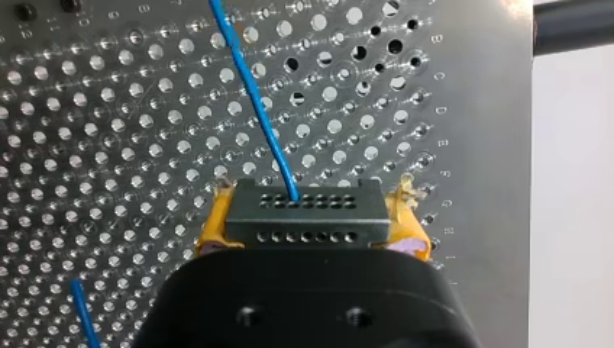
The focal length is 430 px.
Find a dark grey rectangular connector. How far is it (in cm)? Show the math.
Position in the image: (338, 218)
Endpoints: (228, 213), (387, 213)
Size in the image = 387 − 228 = 159 px
True size ≈ 4.2 cm
Depth = focal length × true size ÷ size in the image = 430 × 4.2 ÷ 159 = 11.4 cm
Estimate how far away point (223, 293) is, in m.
0.076
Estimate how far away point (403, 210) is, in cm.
12.5
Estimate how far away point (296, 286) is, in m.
0.077
